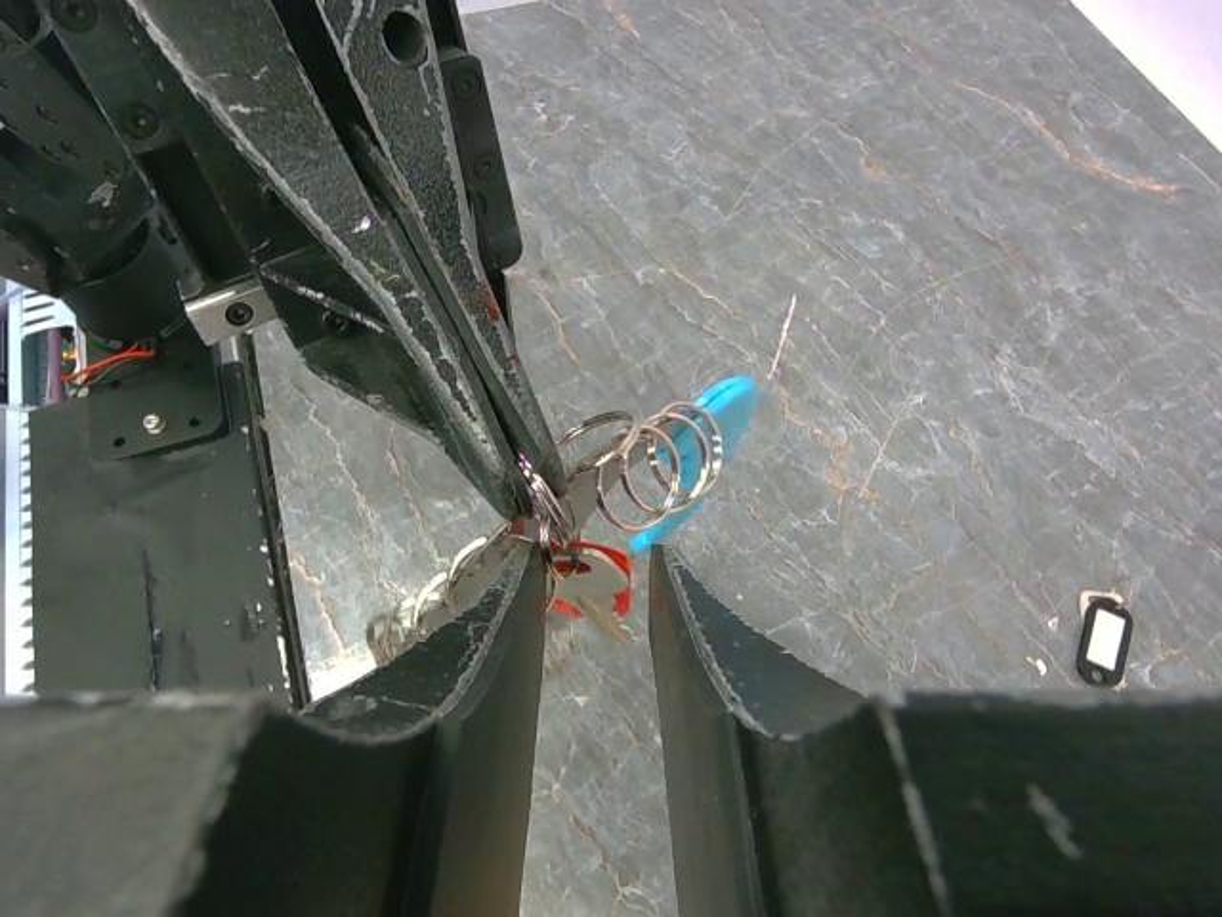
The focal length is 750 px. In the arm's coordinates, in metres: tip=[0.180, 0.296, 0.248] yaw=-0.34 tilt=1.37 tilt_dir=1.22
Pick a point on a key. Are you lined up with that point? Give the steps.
Key: pixel (596, 574)
Going straight down, the gripper lands at: (598, 564)
Gap right in the picture ≈ 0.000 m
Gap up in the picture ≈ -0.002 m
Picture right, in the arm's axes = (cos(yaw), sin(yaw)) = (cos(-0.34), sin(-0.34)) = (0.943, -0.333)
Picture up, in the arm's axes = (-sin(yaw), cos(yaw)) = (0.333, 0.943)
Move = gap right · picture right + gap up · picture up = 0.000 · (0.943, -0.333) + (-0.002) · (0.333, 0.943) = (-0.001, -0.002) m
Goal = tip + move = (0.180, 0.296) + (-0.001, -0.002) = (0.179, 0.294) m
Distance to move = √((-0.001)² + (-0.002)²) = 0.002 m
Lined up (within 0.02 m)? 0.002 < 0.02, so yes
